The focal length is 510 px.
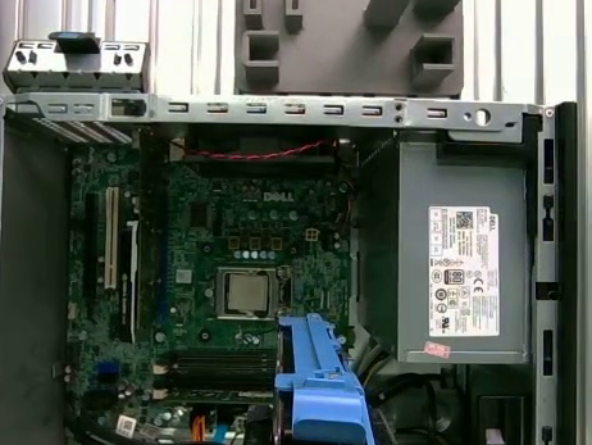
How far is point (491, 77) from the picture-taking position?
473mm

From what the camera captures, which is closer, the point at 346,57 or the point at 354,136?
the point at 354,136

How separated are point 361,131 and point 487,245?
0.102 meters

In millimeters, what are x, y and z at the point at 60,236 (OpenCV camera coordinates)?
(-198, 12, 421)

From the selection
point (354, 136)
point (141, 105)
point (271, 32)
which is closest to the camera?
point (141, 105)

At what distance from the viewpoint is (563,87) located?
47.5 cm

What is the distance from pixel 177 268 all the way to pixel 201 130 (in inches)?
6.93

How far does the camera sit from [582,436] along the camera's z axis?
46.5cm

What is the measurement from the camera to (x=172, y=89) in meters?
0.459

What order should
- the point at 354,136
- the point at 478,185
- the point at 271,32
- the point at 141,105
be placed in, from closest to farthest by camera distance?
the point at 141,105, the point at 478,185, the point at 354,136, the point at 271,32

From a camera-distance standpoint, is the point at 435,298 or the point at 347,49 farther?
the point at 347,49

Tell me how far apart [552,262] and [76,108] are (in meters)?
0.288

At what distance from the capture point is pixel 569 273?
11.51 inches

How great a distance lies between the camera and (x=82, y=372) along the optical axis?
0.428 m

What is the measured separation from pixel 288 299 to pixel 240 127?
7.46 inches

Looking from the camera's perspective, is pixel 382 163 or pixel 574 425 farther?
pixel 382 163

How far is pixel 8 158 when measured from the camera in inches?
12.12

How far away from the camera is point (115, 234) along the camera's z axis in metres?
0.421

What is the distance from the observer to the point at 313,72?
1.500ft

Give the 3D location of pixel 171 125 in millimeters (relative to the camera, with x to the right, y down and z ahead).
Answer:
(-74, -57, 298)

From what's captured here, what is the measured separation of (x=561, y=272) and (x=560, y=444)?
0.099 m

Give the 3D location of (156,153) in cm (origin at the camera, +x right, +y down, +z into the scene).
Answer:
(-11.2, -5.6, 40.5)

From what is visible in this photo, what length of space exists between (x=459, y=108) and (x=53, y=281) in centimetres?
33.5
